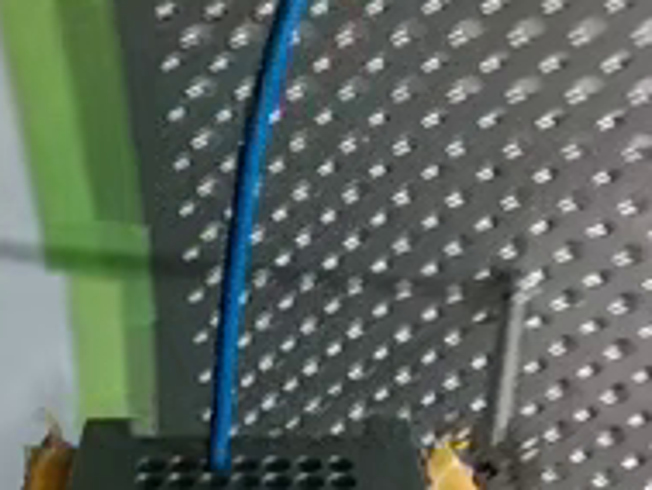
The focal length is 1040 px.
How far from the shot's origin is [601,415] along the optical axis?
1.390 ft

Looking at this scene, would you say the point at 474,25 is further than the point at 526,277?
No

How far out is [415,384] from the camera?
437mm

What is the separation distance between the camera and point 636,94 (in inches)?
14.82

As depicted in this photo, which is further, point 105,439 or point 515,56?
point 515,56

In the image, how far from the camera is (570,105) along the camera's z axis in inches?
14.93

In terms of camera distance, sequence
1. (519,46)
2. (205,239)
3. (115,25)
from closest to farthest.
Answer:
(519,46) < (115,25) < (205,239)

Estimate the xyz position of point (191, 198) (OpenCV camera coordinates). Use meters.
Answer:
(-0.055, -0.019, 0.425)

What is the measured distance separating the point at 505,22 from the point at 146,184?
154 mm

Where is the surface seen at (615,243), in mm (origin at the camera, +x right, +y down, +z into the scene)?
(106, 0, 396)

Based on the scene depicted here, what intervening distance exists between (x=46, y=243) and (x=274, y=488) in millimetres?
356

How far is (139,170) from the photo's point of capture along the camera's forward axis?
426mm

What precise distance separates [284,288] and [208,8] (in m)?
0.115

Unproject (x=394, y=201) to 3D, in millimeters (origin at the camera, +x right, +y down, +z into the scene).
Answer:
(26, -16, 407)

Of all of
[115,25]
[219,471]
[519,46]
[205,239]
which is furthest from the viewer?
[205,239]

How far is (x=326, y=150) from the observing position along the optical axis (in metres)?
0.405

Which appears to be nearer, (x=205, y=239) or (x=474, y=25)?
(x=474, y=25)

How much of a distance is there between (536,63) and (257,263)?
0.134 m

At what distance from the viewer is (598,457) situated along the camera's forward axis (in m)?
0.431

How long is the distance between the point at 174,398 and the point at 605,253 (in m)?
0.197

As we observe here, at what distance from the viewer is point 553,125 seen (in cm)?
38.4

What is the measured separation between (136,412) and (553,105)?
0.757 feet

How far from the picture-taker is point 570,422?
42.8 centimetres
